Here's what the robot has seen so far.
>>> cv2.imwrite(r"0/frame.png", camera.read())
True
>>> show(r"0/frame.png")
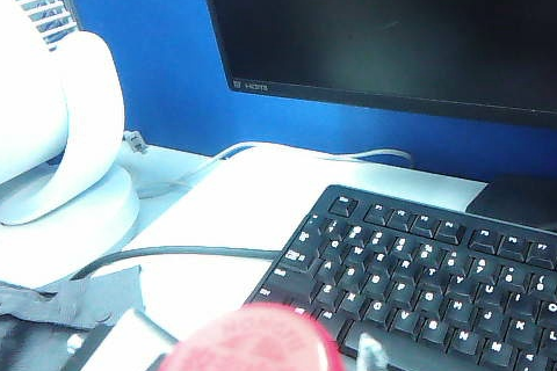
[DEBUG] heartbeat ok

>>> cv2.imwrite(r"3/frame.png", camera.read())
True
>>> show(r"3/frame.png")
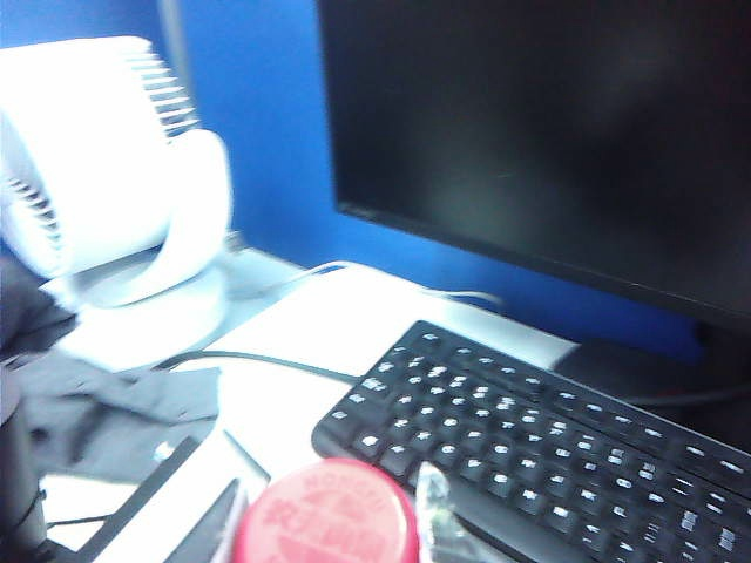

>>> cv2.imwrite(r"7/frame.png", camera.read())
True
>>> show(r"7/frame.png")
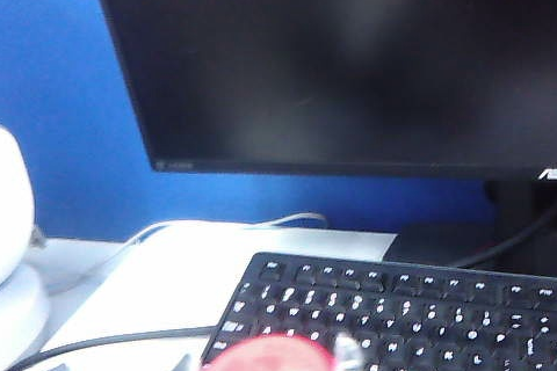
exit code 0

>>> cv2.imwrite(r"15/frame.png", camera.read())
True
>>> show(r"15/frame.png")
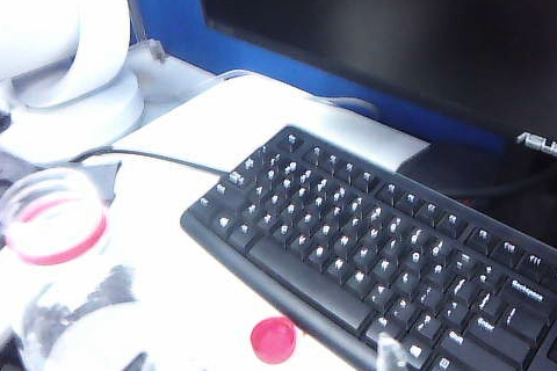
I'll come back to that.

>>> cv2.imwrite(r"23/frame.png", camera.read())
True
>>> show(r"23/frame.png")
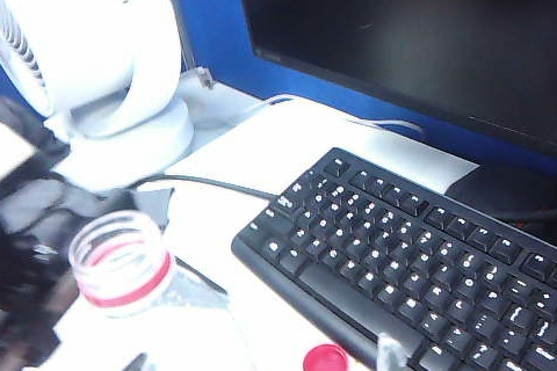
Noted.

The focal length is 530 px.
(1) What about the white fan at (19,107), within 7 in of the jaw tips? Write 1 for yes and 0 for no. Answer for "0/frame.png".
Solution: 0
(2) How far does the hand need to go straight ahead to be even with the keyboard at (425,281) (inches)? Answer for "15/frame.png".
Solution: 8.5 in
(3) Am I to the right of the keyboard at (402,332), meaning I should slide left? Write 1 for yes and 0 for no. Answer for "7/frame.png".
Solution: 0
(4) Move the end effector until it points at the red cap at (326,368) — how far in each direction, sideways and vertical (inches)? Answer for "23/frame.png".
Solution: 0.5 in to the right; 9.6 in down
